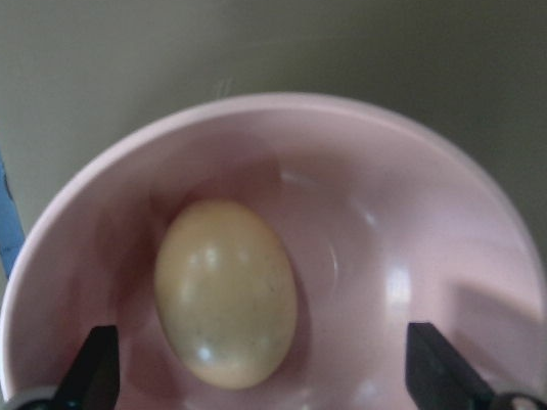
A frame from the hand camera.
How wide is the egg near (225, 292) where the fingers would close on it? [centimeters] About 4.4 centimeters.
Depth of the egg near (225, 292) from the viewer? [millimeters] About 140 millimeters.
